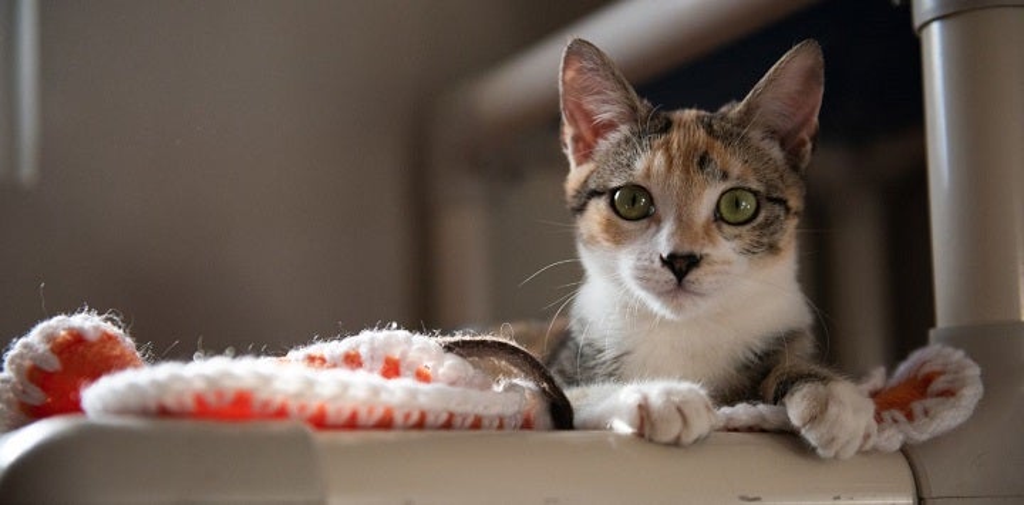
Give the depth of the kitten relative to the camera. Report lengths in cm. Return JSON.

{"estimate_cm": 52}

